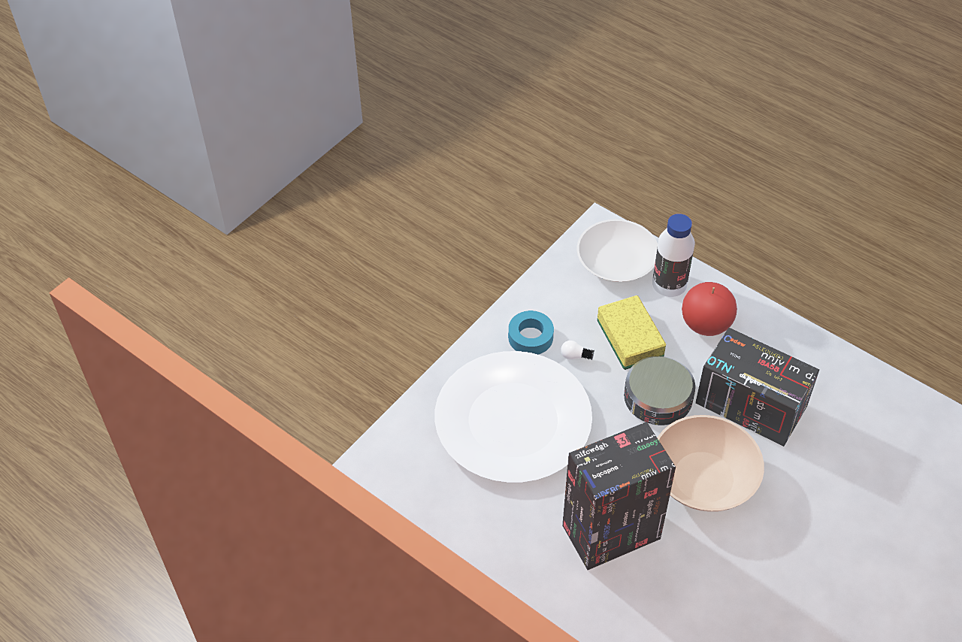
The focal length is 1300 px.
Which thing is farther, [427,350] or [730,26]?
[730,26]

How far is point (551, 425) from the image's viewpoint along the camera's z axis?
1588 mm

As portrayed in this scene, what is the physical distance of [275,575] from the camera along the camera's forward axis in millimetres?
1124

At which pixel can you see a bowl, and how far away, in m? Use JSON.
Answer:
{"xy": [617, 250], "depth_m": 1.761}

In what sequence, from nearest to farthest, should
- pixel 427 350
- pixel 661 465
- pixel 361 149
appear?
pixel 661 465 < pixel 427 350 < pixel 361 149

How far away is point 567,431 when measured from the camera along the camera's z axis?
1.576 meters

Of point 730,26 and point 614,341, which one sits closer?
point 614,341

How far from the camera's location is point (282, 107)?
2899mm

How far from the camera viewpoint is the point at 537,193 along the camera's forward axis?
3.049 m

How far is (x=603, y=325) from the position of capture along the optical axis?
1.669 metres

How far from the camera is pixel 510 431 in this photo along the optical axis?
1.584 m

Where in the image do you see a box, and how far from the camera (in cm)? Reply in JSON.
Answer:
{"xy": [756, 386], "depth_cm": 153.1}

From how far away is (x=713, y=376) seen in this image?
1.552 metres

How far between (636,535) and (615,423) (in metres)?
0.178

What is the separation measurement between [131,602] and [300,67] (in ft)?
3.943

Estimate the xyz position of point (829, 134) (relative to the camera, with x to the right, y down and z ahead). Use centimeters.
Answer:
(84.5, -45.1, 316.3)

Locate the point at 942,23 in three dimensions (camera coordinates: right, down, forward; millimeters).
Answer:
(1208, -778, 3415)

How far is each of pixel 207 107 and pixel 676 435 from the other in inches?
59.18

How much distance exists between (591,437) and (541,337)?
0.492 ft
